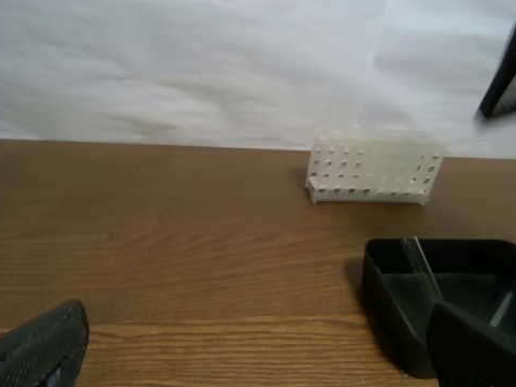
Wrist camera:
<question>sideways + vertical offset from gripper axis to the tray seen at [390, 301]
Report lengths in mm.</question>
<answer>Right: 107 millimetres / down: 143 millimetres.</answer>
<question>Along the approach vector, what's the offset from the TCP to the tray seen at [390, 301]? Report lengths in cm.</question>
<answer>~16.4 centimetres.</answer>
